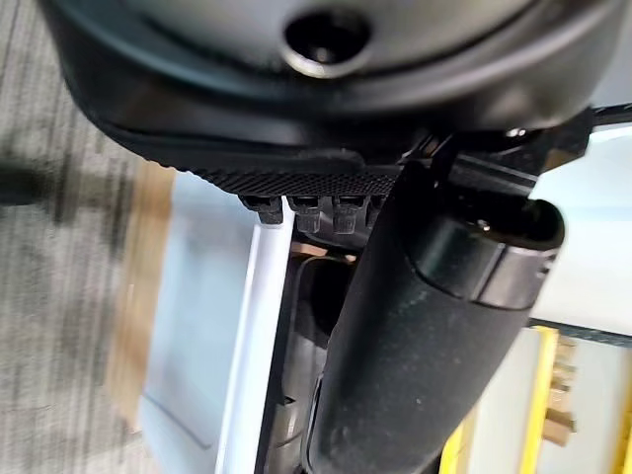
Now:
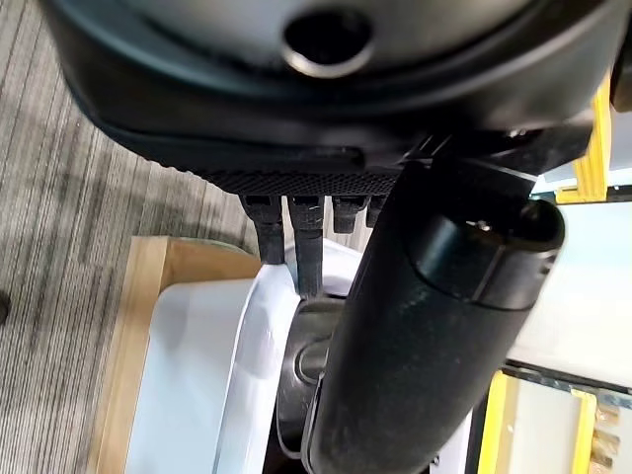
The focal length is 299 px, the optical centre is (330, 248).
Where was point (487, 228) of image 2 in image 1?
on the gripper
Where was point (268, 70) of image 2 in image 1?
on the gripper
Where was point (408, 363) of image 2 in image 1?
on the gripper
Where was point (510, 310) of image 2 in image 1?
on the gripper
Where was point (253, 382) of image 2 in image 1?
hidden
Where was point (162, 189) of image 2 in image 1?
hidden
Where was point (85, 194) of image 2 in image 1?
hidden
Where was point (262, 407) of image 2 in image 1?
hidden
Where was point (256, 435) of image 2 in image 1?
hidden
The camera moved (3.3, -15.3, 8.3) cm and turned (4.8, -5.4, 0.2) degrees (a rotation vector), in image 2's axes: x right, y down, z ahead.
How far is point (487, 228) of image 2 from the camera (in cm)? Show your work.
Match in image 1: it moves with the camera, so can't triangulate
Estimated depth ≈ 5.9 cm
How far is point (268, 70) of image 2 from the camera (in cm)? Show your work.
Match in image 1: it moves with the camera, so can't triangulate
Estimated depth ≈ 5.0 cm
